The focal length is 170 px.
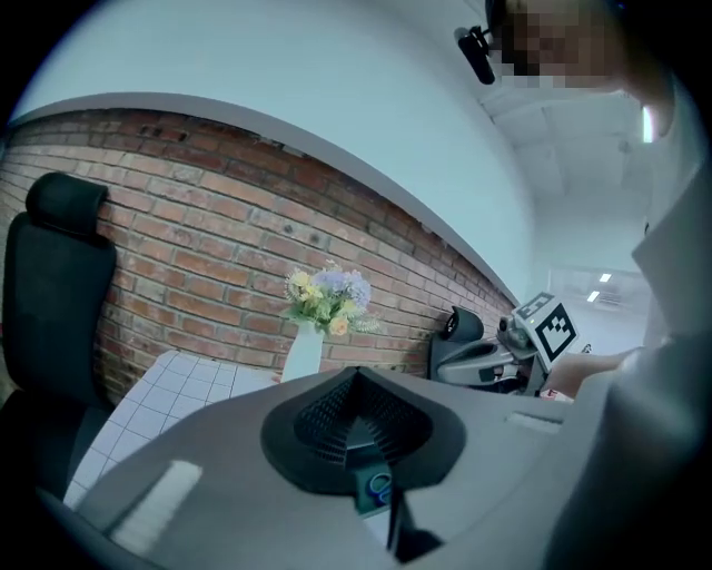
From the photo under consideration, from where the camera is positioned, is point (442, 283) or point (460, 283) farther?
point (460, 283)

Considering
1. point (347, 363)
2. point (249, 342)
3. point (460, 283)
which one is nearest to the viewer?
point (249, 342)

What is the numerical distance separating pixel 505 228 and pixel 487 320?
0.74m

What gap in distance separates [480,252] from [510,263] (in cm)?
61.2

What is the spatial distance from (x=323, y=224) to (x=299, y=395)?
19.88 inches

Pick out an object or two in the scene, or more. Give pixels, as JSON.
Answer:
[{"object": "scissors", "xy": [381, 487]}]

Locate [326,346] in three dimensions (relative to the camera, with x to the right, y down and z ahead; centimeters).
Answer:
(-10.2, 21.8, 55.9)

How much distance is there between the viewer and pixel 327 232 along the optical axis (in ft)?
1.69

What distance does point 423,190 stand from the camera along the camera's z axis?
19.73 inches

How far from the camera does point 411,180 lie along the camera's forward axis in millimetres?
473

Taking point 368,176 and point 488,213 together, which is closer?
point 368,176

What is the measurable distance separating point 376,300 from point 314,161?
1.733 ft

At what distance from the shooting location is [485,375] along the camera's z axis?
6.31 inches

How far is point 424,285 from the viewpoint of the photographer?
2.442 ft

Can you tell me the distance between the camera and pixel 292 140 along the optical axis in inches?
14.12

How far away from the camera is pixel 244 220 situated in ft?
1.32

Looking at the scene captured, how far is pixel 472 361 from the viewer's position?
183 millimetres

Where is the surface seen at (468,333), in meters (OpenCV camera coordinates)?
(0.576, 0.251, 0.744)
